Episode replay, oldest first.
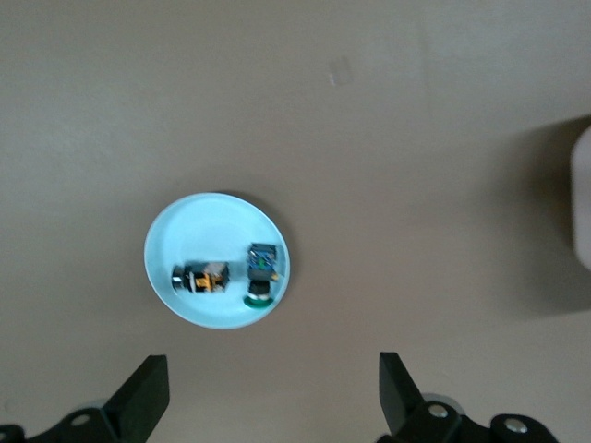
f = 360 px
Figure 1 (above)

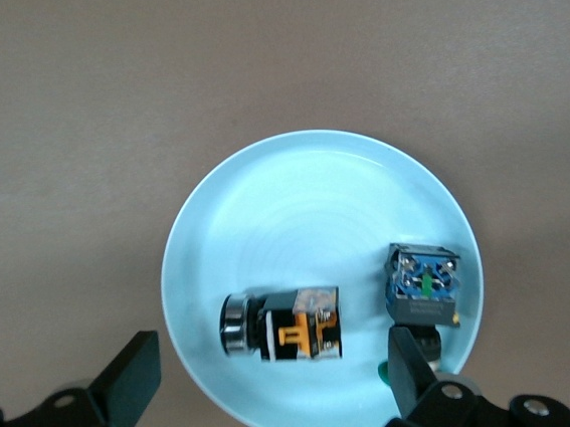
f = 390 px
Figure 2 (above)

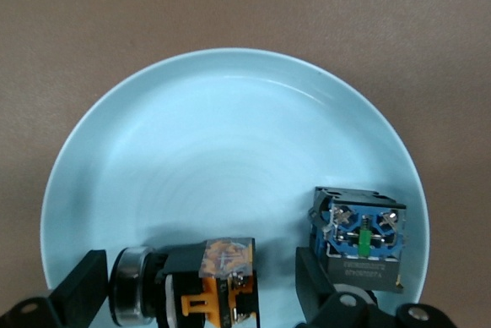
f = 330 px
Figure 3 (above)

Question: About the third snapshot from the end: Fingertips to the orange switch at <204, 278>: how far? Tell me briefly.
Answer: 29.6 centimetres.

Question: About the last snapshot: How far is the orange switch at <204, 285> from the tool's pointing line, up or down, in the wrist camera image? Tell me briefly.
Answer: A correction of 0.1 centimetres down.

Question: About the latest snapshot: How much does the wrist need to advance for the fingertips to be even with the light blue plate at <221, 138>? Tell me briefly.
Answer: 0.9 centimetres in the pointing direction.

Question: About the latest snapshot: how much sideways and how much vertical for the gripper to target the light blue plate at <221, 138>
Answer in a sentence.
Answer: Slide 0.9 centimetres right and 5.9 centimetres up.

